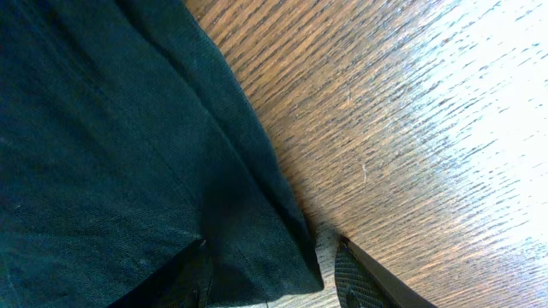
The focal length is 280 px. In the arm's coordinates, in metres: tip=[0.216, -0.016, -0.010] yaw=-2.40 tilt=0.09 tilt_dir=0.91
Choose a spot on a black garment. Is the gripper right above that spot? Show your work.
Black garment: pixel (139, 171)
Where the gripper would land: (270, 254)
Gap right in the picture ≈ -0.041 m
Gap up in the picture ≈ 0.029 m
Picture right, in the arm's axes = (cos(yaw), sin(yaw)) = (cos(-2.40), sin(-2.40)) = (-0.737, -0.675)
Picture up, in the arm's axes = (-sin(yaw), cos(yaw)) = (0.675, -0.737)
Move = gap right × picture right + gap up × picture up = -0.041 × (-0.737, -0.675) + 0.029 × (0.675, -0.737) = (0.050, 0.006) m
Goal = tip + move = (0.216, -0.016) + (0.050, 0.006) = (0.266, -0.010) m
Distance to move = √(0.050² + 0.006²) = 0.050 m
Lined up (within 0.02 m)? 0.050 ≥ 0.02, so no
